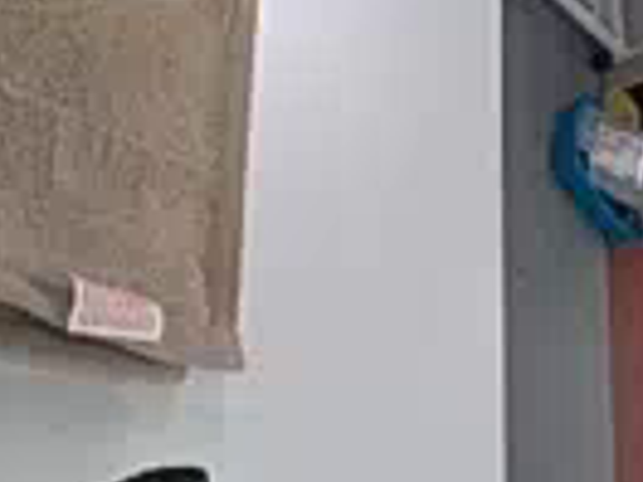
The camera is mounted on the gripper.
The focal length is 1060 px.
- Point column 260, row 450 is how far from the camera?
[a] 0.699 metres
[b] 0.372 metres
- [b] 0.372 metres
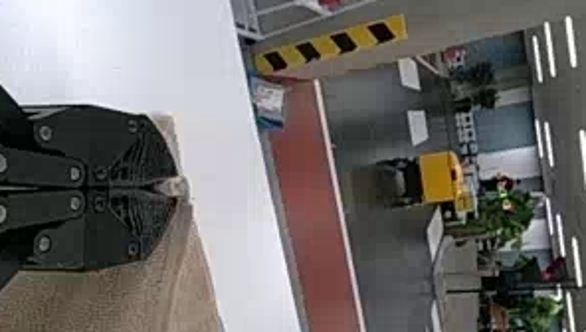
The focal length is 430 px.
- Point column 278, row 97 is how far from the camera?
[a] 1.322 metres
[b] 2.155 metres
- [b] 2.155 metres
